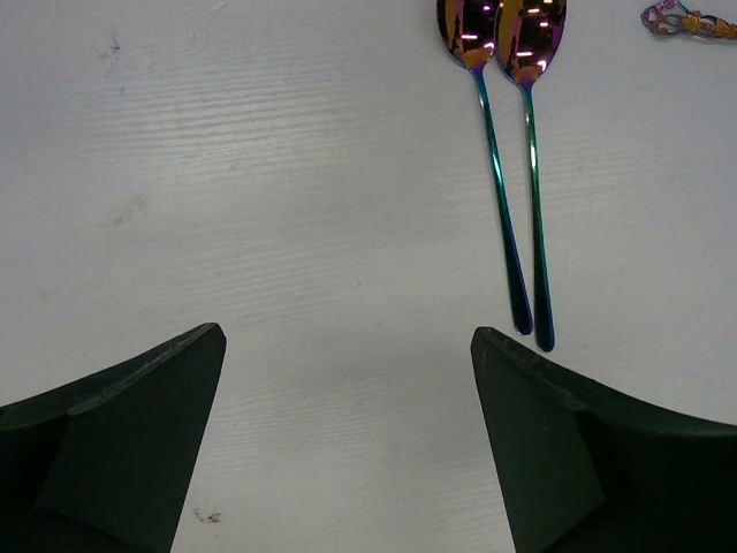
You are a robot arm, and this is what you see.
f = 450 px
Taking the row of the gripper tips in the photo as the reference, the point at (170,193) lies above it.
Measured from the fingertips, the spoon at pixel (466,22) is 18 centimeters away.
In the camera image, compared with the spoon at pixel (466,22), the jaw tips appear lower.
